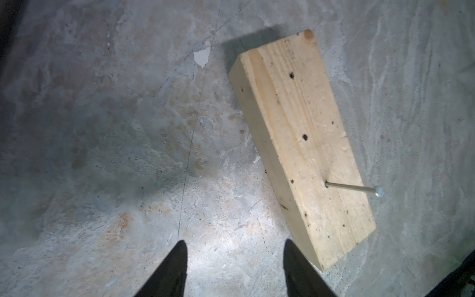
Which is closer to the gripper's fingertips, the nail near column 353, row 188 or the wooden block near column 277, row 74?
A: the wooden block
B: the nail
B

